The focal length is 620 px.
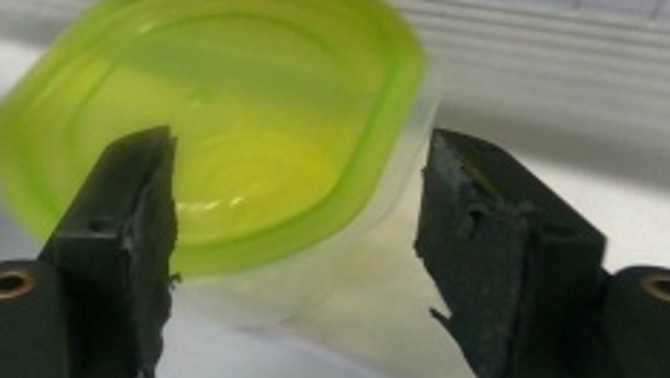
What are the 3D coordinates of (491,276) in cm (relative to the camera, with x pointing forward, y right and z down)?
(8.6, 2.0, 1.1)

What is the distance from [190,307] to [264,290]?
0.100 feet

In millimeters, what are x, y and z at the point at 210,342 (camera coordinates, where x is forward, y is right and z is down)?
(194, -39, 48)

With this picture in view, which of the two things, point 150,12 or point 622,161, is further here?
point 622,161

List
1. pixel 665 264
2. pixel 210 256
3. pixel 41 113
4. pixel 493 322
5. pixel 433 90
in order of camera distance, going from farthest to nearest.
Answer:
pixel 433 90, pixel 665 264, pixel 41 113, pixel 210 256, pixel 493 322

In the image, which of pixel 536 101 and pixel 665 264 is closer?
pixel 665 264

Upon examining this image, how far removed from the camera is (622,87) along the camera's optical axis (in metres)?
0.221

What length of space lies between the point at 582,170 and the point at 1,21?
262 millimetres

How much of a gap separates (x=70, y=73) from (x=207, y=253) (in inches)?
2.91

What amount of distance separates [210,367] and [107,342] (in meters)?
0.121

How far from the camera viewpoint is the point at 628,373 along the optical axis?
68 millimetres

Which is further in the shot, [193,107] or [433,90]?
[433,90]

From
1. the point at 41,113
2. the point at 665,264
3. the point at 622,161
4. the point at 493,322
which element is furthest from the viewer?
the point at 622,161

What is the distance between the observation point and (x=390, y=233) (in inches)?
7.71

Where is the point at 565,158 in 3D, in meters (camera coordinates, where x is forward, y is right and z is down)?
(0.206, 0.070, -0.010)

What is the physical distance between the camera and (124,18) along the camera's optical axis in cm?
17.0

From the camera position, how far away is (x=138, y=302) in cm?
7.7

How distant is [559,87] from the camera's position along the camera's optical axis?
0.733ft

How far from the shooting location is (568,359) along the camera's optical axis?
0.082 metres

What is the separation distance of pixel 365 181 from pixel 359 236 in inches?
2.43

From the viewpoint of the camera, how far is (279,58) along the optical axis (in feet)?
0.544

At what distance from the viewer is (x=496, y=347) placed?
85mm
